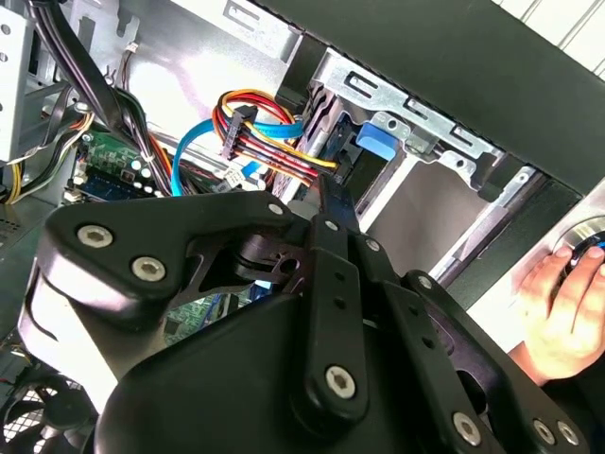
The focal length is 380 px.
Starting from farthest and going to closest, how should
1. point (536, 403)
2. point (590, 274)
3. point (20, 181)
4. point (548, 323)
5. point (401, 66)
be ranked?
1. point (548, 323)
2. point (590, 274)
3. point (20, 181)
4. point (401, 66)
5. point (536, 403)

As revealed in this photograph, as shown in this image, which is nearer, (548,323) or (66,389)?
(66,389)

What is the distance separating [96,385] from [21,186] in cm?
32.1

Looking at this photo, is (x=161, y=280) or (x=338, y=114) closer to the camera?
(x=161, y=280)

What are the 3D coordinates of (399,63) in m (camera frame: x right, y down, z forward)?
(0.034, -0.055, 0.127)

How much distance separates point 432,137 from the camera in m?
0.161

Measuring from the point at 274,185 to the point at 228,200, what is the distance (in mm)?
140

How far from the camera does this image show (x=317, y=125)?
0.200 metres

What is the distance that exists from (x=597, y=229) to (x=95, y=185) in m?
0.451

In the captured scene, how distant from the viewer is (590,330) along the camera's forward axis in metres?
0.345

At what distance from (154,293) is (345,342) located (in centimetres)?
3.7

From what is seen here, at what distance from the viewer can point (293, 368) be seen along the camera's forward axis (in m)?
0.069

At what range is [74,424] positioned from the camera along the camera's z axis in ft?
1.059

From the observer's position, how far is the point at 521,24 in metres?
0.122

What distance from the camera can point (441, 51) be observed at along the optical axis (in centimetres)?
12.5

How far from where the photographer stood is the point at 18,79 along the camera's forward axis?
0.458 ft

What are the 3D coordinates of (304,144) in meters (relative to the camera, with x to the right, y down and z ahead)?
(0.002, -0.043, 0.198)

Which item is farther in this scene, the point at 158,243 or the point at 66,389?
the point at 66,389

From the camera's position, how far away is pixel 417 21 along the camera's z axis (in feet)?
0.396

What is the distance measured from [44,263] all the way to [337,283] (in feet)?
0.197

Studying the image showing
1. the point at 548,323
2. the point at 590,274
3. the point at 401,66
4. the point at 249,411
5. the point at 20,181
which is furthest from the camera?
the point at 548,323

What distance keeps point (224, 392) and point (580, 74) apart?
0.152 m

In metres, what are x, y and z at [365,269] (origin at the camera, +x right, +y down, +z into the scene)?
(0.019, 0.013, 0.113)
